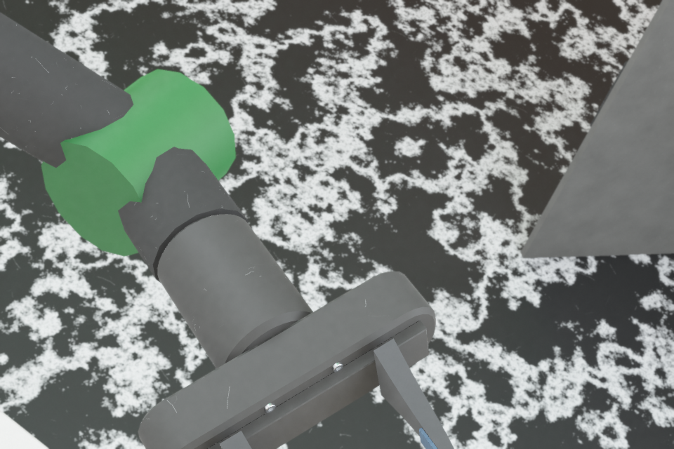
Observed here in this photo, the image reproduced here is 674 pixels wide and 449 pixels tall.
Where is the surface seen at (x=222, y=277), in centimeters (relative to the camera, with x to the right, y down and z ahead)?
(-5.2, 2.4, 50.7)

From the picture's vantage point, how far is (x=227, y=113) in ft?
6.71

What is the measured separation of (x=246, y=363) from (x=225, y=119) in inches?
6.11

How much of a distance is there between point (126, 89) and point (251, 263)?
14.0 centimetres

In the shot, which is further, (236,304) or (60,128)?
(60,128)

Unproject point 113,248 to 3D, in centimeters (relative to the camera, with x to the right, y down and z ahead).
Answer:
(-11.5, 1.3, 58.0)

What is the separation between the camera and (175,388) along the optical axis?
1648 millimetres

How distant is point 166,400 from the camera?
0.48 metres

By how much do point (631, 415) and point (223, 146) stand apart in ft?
4.53

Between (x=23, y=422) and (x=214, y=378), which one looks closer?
(x=214, y=378)

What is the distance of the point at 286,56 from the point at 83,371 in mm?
818

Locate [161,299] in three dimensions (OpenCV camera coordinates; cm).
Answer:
(-27.3, 11.7, 174.4)

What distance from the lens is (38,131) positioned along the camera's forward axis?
0.55m

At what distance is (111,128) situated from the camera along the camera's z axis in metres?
0.55

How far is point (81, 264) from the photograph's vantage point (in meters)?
1.75

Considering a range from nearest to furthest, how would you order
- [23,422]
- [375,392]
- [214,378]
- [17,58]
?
[214,378]
[17,58]
[23,422]
[375,392]

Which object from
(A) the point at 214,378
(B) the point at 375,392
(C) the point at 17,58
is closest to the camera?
(A) the point at 214,378

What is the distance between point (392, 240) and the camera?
193.6cm

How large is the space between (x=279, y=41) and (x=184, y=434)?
179.7 centimetres

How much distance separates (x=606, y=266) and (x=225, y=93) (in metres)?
0.76

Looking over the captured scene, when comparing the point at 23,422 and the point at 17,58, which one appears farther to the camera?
the point at 23,422

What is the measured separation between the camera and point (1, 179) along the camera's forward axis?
182.4cm

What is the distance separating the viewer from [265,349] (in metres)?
0.49
